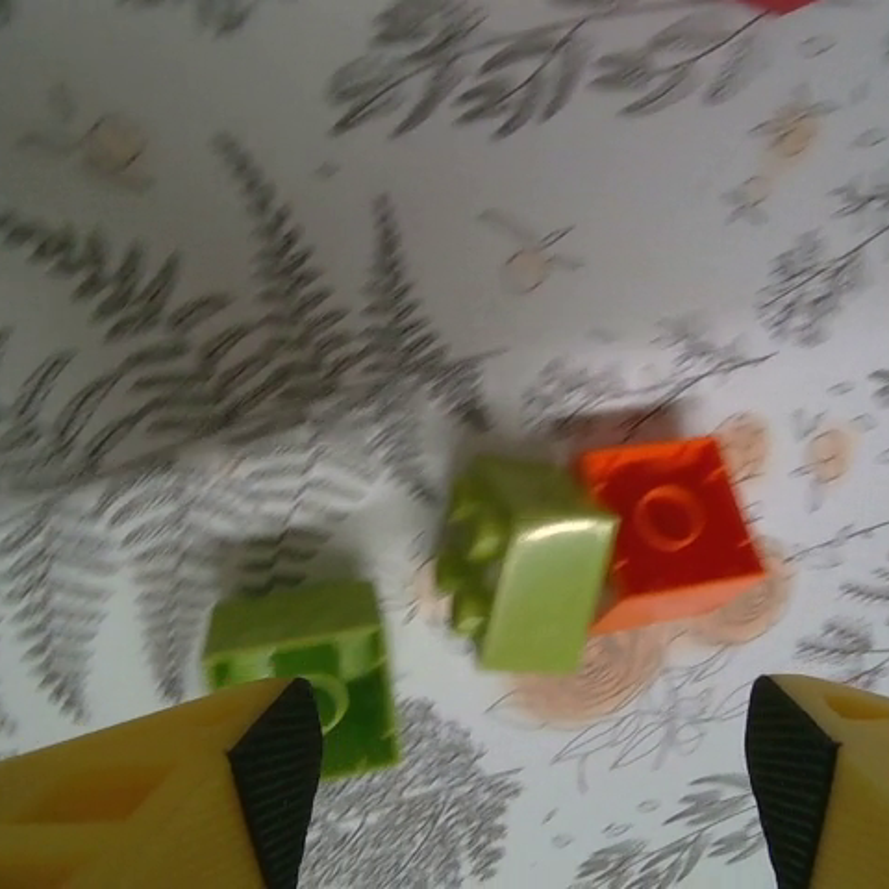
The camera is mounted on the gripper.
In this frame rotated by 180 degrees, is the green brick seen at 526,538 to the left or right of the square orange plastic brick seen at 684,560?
right
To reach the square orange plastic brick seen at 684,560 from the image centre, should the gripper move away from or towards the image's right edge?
towards
